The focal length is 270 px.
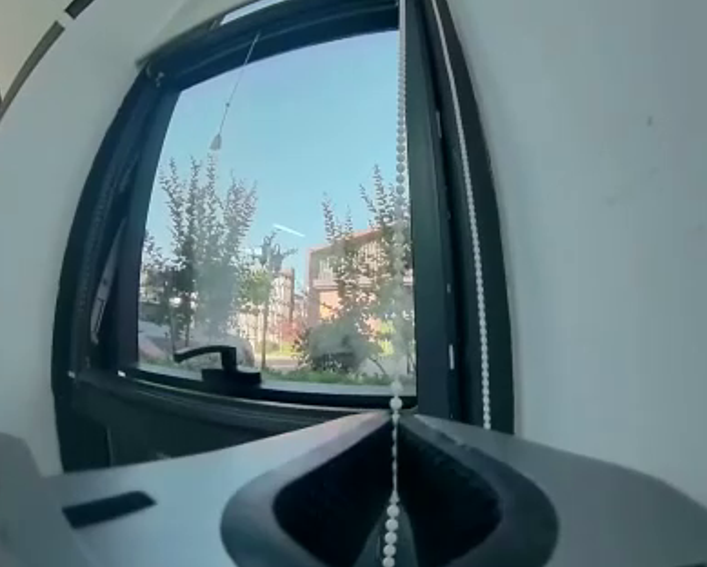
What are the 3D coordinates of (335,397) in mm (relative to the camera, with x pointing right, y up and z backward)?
(-26, -149, -348)

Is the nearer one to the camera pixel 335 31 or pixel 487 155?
pixel 487 155

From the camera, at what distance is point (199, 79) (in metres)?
0.546

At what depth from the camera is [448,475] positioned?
0.065m

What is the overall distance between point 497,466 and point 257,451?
0.064m

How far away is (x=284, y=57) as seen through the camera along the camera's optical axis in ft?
1.609

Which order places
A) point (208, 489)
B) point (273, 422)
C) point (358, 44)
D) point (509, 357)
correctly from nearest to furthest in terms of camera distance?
point (208, 489) < point (509, 357) < point (273, 422) < point (358, 44)

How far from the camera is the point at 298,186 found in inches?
17.11

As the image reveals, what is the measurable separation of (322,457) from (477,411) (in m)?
0.176

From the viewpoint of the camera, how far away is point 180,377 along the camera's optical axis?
1.482 feet

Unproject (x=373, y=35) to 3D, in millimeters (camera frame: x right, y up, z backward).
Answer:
(22, 493, -437)

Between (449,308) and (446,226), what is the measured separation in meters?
0.087

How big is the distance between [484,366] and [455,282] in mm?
94

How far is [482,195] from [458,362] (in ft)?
0.530

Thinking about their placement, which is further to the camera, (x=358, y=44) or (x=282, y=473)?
(x=358, y=44)

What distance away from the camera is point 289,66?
0.481 metres

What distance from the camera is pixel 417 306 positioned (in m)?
0.263

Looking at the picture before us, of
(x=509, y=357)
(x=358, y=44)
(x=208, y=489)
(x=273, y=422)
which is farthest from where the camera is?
(x=358, y=44)

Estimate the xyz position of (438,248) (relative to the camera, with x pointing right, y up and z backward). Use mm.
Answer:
(86, 36, -268)

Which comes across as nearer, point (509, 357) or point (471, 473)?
point (471, 473)

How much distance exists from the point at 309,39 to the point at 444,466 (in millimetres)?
691

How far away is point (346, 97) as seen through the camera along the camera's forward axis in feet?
1.419

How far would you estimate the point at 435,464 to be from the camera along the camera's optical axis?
71mm
